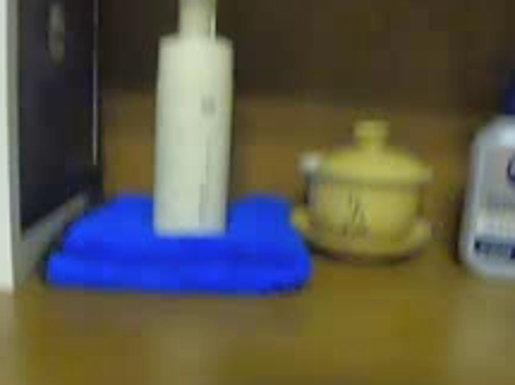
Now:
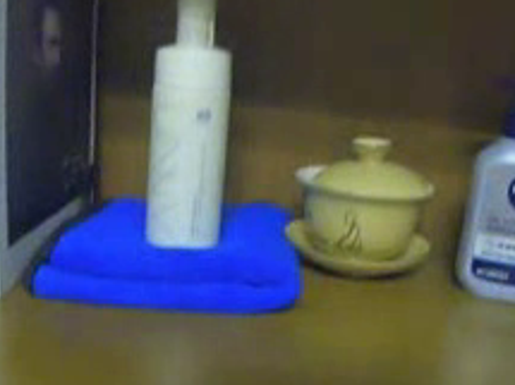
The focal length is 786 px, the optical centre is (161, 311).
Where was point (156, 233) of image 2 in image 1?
[165, 223]
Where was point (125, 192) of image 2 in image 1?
[130, 188]
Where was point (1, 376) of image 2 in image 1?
[16, 361]
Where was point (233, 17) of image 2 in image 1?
[233, 13]
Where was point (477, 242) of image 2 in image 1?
[478, 221]
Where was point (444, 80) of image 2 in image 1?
[439, 72]
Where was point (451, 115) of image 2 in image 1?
[447, 106]
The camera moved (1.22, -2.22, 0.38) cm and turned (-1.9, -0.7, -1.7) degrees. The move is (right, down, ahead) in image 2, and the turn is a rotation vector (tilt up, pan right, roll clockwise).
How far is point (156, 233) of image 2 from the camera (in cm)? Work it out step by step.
Same point in image 1: (165, 223)
Lens distortion: too large to triangulate
Depth ~ 45.1 cm
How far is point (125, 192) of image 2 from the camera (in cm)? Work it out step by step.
Same point in image 1: (130, 188)
Lens distortion: too large to triangulate
Depth ~ 54.9 cm
